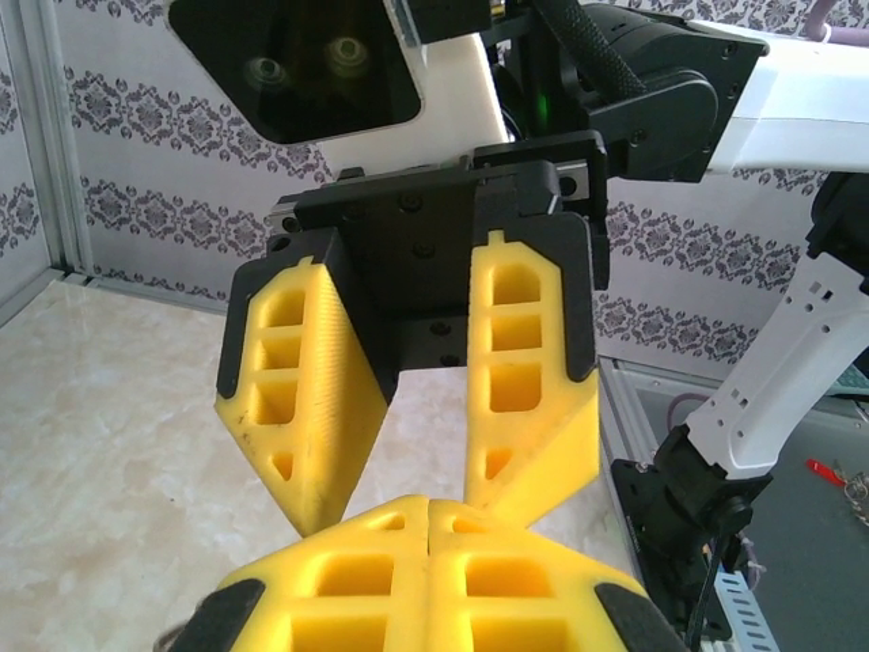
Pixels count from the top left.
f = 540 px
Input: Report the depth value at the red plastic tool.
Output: ~71.5cm
